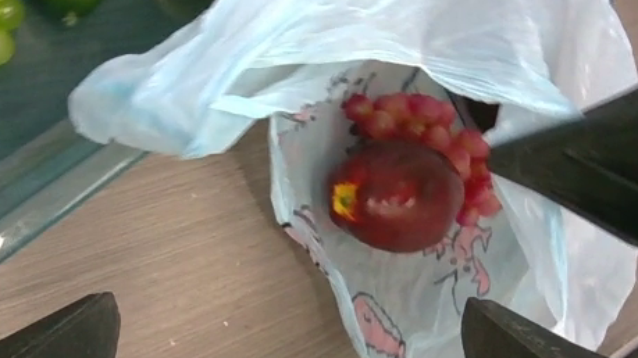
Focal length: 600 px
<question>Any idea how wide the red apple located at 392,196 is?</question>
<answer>Something like 7.9cm.</answer>
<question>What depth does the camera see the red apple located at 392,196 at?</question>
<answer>Looks like 35.9cm.</answer>
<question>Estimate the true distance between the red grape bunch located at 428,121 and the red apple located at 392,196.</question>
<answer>7.4cm or so.</answer>
